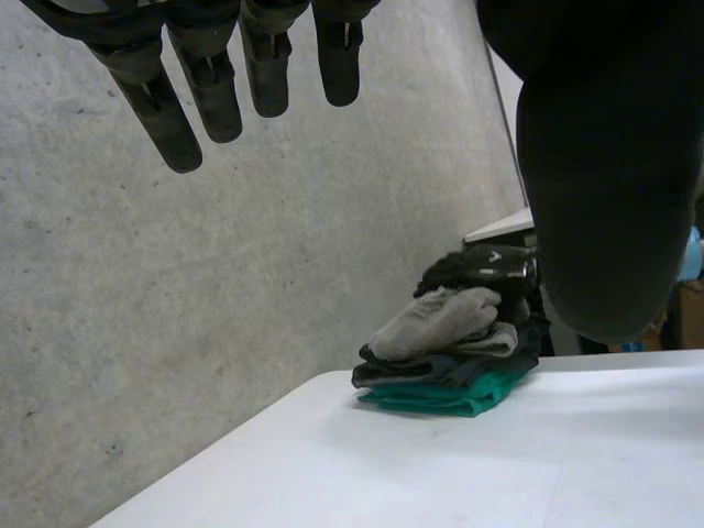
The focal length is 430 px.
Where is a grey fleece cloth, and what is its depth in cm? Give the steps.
Pixel: (438, 319)
Edge pixels: (373, 352), (493, 292)
Size in pixels = √((493 - 373)² + (352 - 292)²) = 134 px
Actual size ≈ 19.5 cm
Distance = focal length × actual size / size in pixels = 430 × 19.5 / 134 = 62.6 cm
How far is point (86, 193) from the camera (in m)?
0.631
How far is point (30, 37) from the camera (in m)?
0.608
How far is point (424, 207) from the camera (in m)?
1.495
